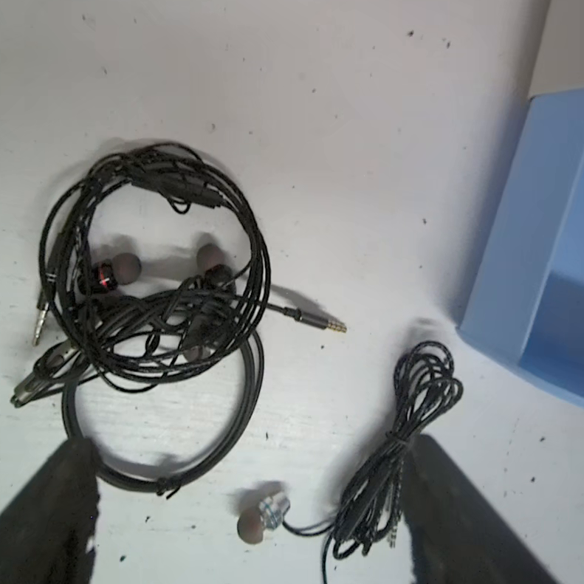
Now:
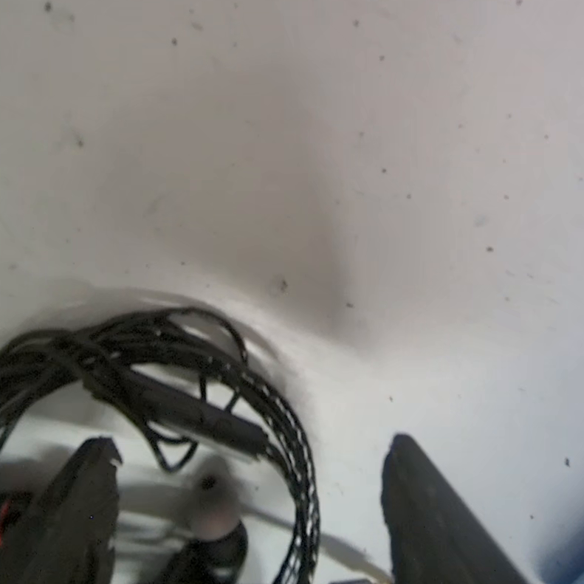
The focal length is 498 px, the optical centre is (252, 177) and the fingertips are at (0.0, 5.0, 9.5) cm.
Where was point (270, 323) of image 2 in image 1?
[213, 150]
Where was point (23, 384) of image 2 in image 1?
[103, 177]
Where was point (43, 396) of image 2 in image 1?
[110, 192]
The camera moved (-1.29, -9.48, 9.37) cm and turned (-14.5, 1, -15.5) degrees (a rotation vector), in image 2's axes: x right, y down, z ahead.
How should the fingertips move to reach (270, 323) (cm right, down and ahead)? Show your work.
Match in image 1: (213, 150)
Lens distortion: small
Without the rotation = (213, 150) rotated by (14.5, -1, 15.5) degrees = (229, 9)
Parallax in y = 9 - 323 = -314 px
Pixels from centre = 9 - 177 = -168 px
Depth = (focal length * move down - pixels from centre * move ahead) / parallax = (498 * (-9.48) - (-168) * 9.37) / (-314) = (-4721.04 - (-1574.16)) / (-314) = -3146.88 / (-314) = 10.0 cm
Right of the camera = (x - centre x) * depth / focal length = (270 - 252) * 10.0 / 498 = 0.4 cm
Down from the camera = (y - centre y) * depth / focal length = (323 - 177) * 10.0 / 498 = 2.9 cm
Offset = (right, down, depth) - fingertips = (0.4, 2.9, 10.0) - (0.0, 5.0, 9.5) = (0.4, -2.1, 0.5) cm
Is that point where the fingertips would close? no
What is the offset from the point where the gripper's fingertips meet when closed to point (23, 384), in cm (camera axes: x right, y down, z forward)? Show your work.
Match in image 1: (103, 177)
Lens distortion: small
Without the rotation = (103, 177) rotated by (14.5, -1, 15.5) degrees = (110, 6)
Parallax in y = 6 - 384 = -378 px
Pixels from centre = 6 - 177 = -171 px
Depth = (focal length * move down - pixels from centre * move ahead) / parallax = (498 * (-9.48) - (-171) * 9.37) / (-378) = (-4721.04 - (-1602.27)) / (-378) = -3118.77 / (-378) = 8.3 cm
Right of the camera ≈ -3.8 cm
Down from the camera ≈ 3.2 cm
Offset = (right, down, depth) - fingertips = (-3.8, 3.2, 8.3) - (0.0, 5.0, 9.5) = (-3.8, -1.8, -1.2) cm
Is that point where the fingertips would close? no
